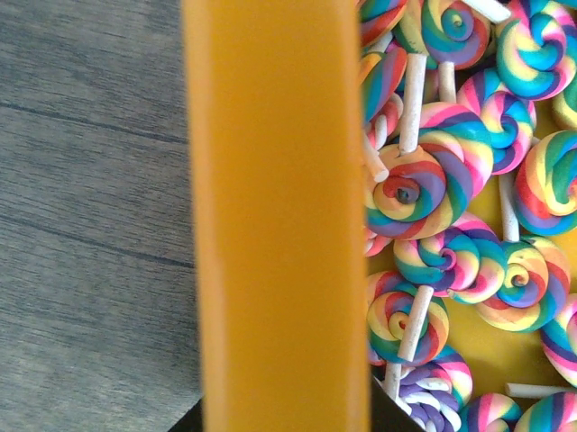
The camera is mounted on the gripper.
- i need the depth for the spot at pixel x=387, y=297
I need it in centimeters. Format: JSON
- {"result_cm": 9.0}
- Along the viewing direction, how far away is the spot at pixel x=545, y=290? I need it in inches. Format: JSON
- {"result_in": 3.6}
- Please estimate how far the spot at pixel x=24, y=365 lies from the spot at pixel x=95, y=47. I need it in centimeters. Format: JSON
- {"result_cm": 8.7}
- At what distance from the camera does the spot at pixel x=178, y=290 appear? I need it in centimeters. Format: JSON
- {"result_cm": 9.7}
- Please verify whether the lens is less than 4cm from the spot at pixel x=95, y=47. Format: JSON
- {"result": false}
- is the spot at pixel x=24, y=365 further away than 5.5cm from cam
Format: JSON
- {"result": true}
